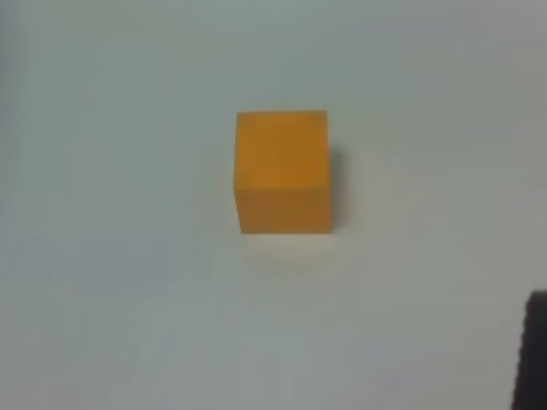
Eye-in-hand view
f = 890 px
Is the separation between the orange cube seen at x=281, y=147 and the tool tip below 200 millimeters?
No
